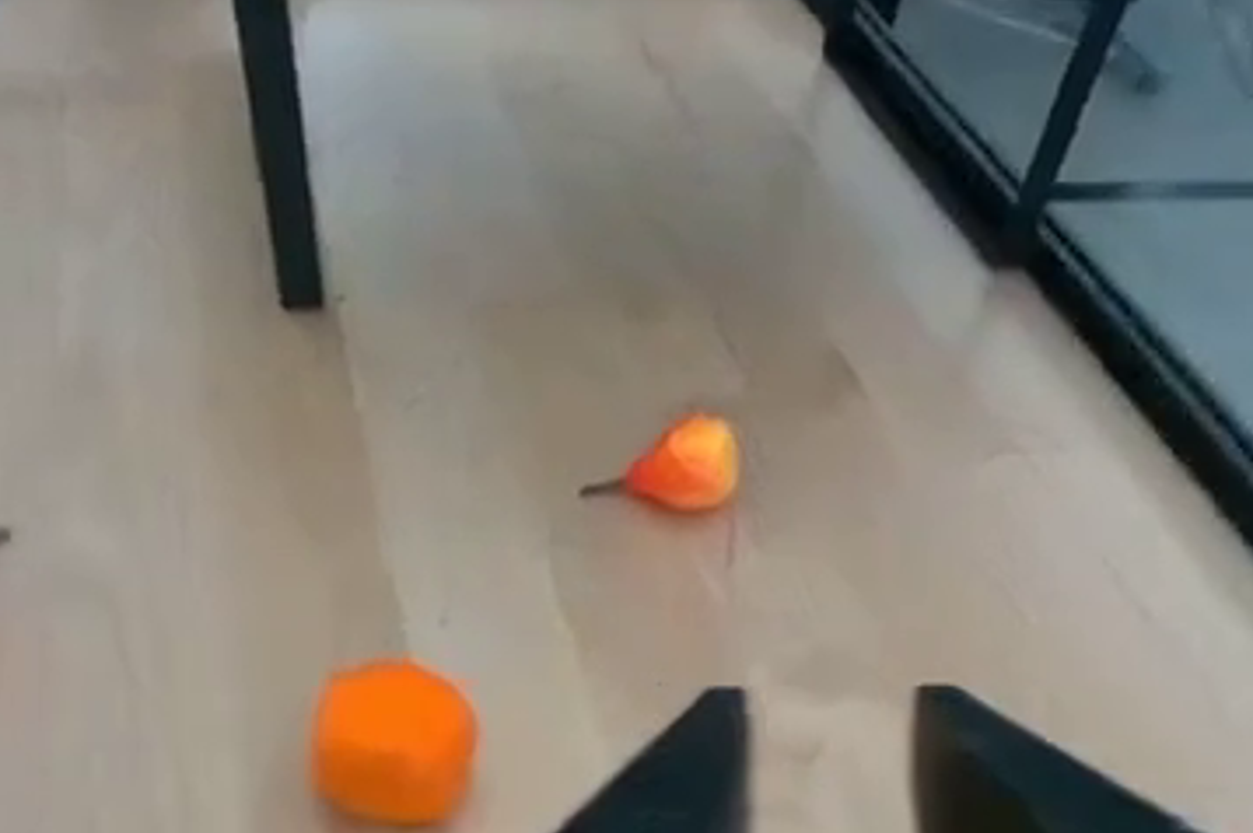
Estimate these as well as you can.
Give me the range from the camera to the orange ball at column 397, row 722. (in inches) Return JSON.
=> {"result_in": 11}
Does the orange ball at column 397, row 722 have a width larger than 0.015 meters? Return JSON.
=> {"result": true}
